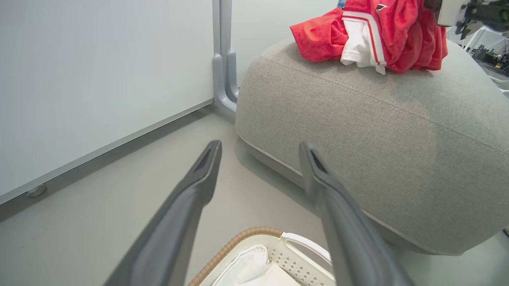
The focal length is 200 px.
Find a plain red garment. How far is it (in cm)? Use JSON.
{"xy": [318, 37], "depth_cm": 33.0}
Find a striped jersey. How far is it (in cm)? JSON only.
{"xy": [397, 35], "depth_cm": 28.5}
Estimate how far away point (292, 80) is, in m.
0.369
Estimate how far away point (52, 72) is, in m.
0.333
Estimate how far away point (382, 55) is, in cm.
30.8
